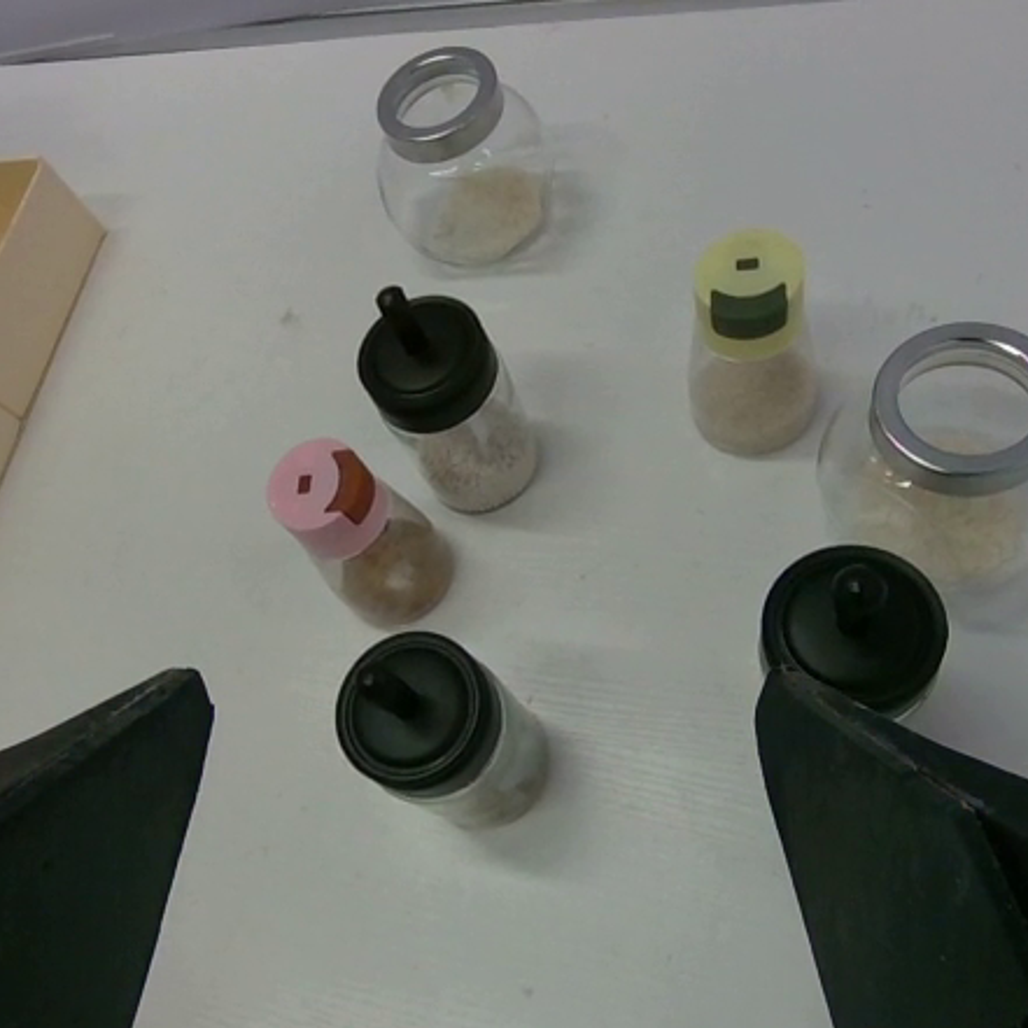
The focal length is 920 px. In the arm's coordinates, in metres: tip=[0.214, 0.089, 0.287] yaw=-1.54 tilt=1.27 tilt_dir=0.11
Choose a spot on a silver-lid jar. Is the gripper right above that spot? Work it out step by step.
Silver-lid jar: at (467, 164)
Where the gripper would land: (665, 851)
Offset right in the picture ≈ -0.069 m
Offset up in the picture ≈ 0.351 m
Picture right, in the arm's axes = (cos(yaw), sin(yaw)) = (cos(-1.54), sin(-1.54)) = (0.031, -1.000)
Picture up, in the arm's axes = (-sin(yaw), cos(yaw)) = (1.000, 0.031)
Move = offset right × picture right + offset up × picture up = -0.069 × (0.031, -1.000) + 0.351 × (1.000, 0.031) = (0.349, 0.080) m
New position = tip + move = (0.214, 0.089) + (0.349, 0.080) = (0.563, 0.169) m
Length of the move = √(0.349² + 0.080²) = 0.358 m
Lined up (within 0.02 m)? 0.358 ≥ 0.02, so no
